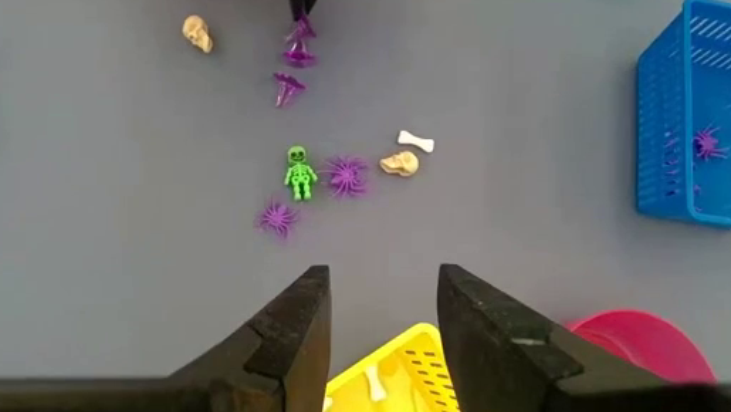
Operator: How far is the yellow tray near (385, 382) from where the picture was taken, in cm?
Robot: roughly 29.1 cm
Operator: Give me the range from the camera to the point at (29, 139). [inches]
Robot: roughly 10.9 in
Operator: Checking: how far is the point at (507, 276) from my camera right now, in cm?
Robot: roughly 31.8 cm
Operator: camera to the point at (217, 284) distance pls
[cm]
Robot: roughly 28.3 cm
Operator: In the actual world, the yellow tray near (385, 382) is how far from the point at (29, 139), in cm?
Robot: roughly 26.9 cm
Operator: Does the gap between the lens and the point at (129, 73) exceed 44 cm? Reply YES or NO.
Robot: NO
